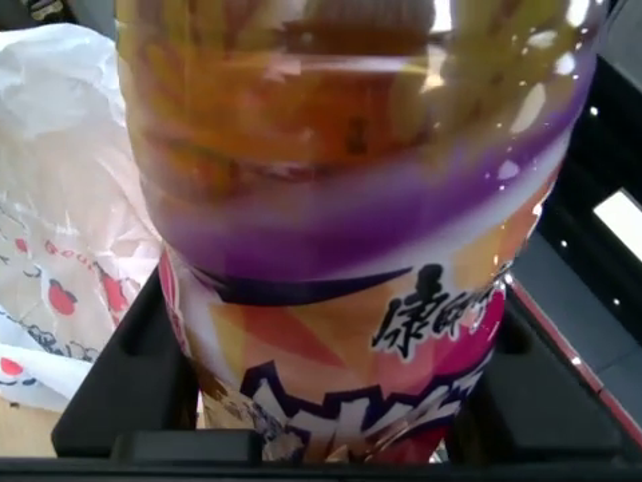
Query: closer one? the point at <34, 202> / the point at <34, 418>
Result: Should be the point at <34, 418>.
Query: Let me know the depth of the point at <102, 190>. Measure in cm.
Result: I'd estimate 44 centimetres.
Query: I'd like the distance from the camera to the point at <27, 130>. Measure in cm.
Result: Around 35 centimetres.
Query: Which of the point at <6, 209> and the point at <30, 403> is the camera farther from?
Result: The point at <6, 209> is more distant.
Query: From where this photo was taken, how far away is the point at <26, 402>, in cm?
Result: Depth: 24 centimetres.
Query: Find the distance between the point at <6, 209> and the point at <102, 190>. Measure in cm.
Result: Close to 11 centimetres.
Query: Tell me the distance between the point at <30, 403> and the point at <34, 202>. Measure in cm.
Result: About 21 centimetres apart.
